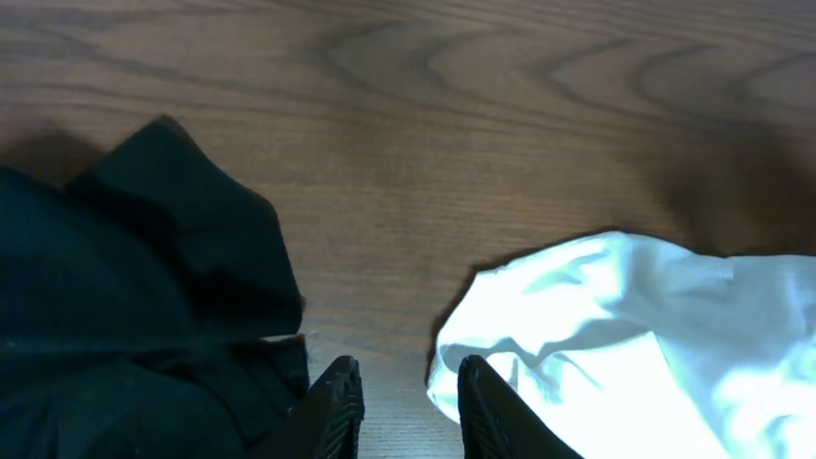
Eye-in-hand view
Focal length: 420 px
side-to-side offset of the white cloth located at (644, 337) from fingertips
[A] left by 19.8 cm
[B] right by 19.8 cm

B

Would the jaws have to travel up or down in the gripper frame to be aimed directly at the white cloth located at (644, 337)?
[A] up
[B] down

B

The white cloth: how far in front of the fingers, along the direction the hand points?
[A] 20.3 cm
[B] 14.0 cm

A

